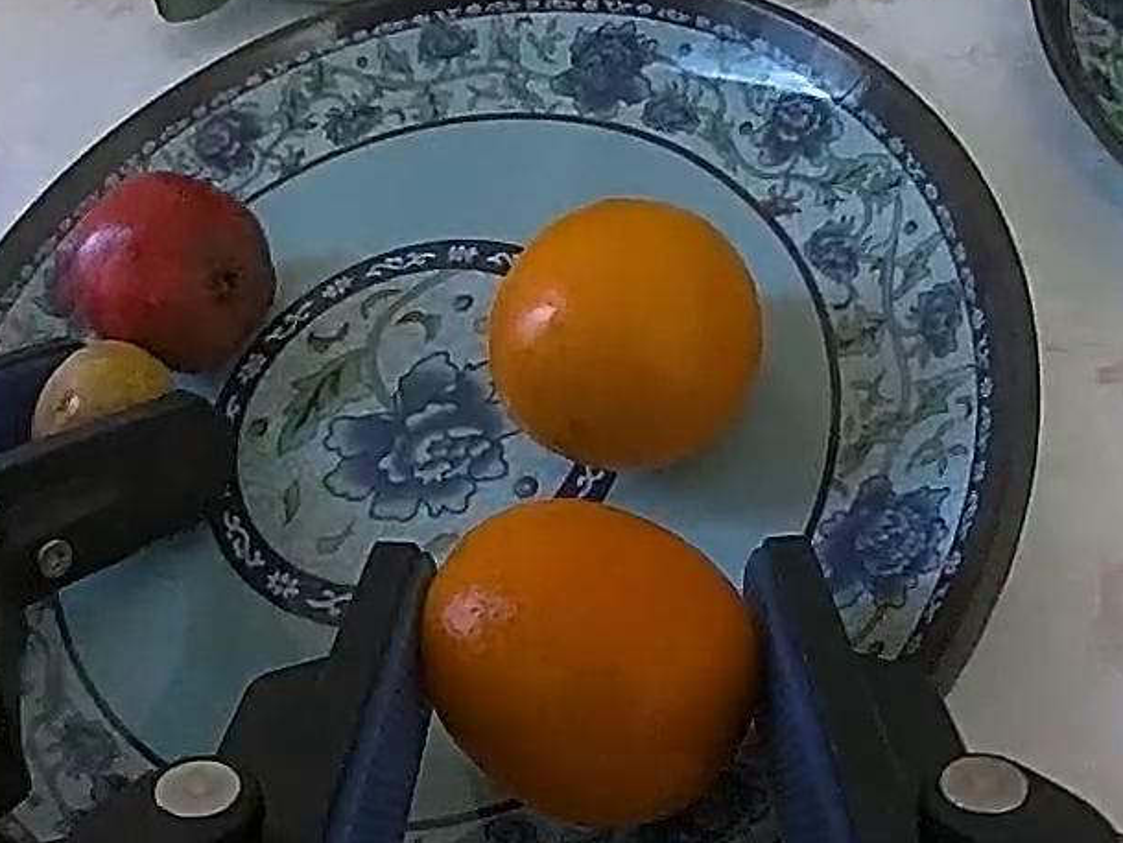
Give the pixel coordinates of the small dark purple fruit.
I can't tell, because I don't see any small dark purple fruit.
Where in the image do you see an orange, and how far from the camera (in millimetres)?
(626, 329), 133 millimetres
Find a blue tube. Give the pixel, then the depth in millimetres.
I can't find the blue tube in this picture.
At which pixel can you see the red apple, and how far away, in millimetres?
(161, 268), 162 millimetres
